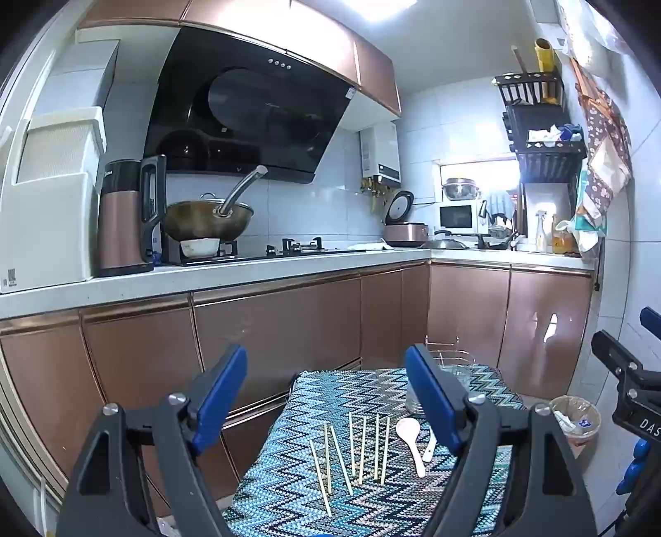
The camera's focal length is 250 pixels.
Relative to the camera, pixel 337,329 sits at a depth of 82.5 cm.
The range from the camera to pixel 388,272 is 100.7 cm.
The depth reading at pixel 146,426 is 6.3 cm.
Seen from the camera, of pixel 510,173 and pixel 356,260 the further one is pixel 510,173.
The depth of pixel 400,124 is 184.5 cm.
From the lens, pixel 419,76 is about 143.5 cm away.
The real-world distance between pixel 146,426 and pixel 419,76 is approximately 229.6 cm.
